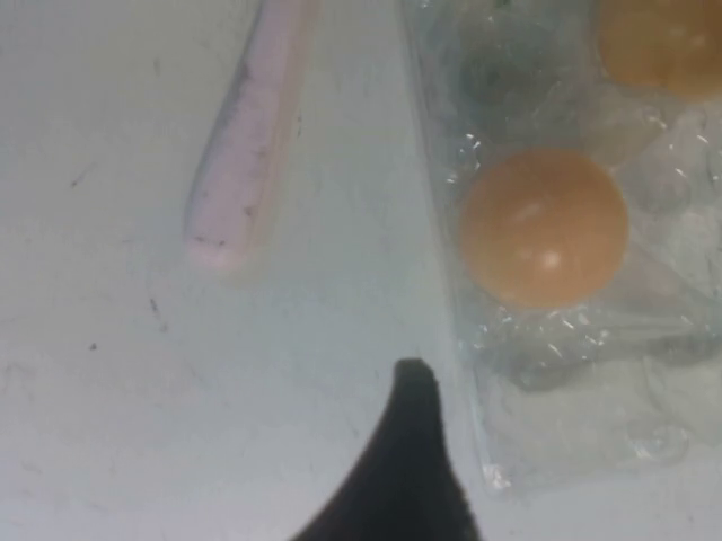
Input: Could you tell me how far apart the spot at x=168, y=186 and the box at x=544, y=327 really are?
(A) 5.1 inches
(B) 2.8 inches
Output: A
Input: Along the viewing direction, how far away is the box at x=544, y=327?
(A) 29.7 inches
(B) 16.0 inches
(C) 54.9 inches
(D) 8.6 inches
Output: D
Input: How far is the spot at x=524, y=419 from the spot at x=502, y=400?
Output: 0.4 inches
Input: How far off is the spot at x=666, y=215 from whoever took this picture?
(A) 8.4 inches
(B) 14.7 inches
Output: A
